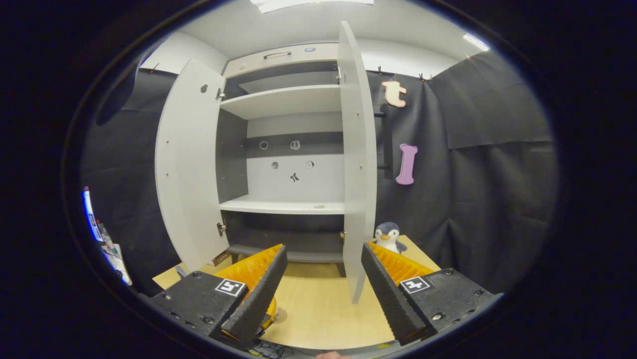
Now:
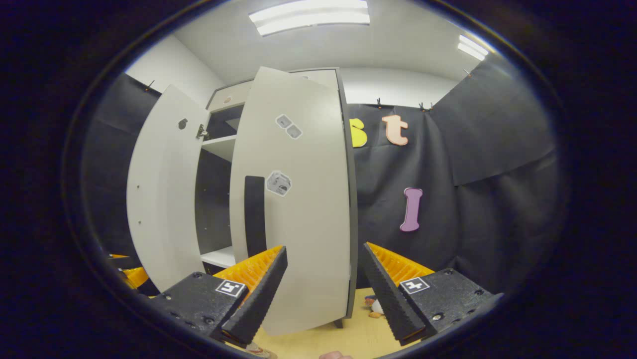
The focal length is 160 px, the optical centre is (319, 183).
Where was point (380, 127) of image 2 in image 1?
[380, 91]
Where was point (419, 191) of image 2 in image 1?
[414, 148]
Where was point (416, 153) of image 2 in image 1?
[413, 115]
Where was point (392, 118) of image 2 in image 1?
[391, 83]
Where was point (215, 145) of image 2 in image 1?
[232, 104]
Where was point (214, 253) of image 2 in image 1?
[232, 201]
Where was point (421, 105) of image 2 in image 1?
[420, 76]
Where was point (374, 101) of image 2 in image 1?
[375, 69]
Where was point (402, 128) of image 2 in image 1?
[401, 93]
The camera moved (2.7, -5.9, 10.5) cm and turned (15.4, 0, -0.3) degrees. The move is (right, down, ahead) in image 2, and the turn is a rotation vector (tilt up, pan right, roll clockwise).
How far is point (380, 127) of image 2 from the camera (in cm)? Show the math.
In image 1: (380, 91)
Lens distortion: too large to triangulate
Estimated depth ≈ 93.3 cm
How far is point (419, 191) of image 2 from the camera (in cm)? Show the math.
In image 1: (414, 148)
Lens distortion: too large to triangulate
Estimated depth ≈ 82.7 cm
